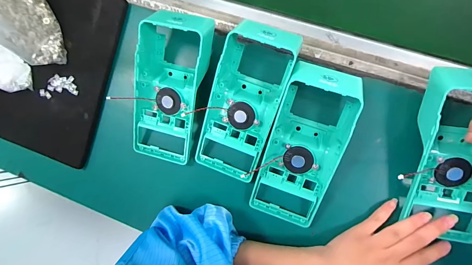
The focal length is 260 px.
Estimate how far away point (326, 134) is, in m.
0.278
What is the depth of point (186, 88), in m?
0.303
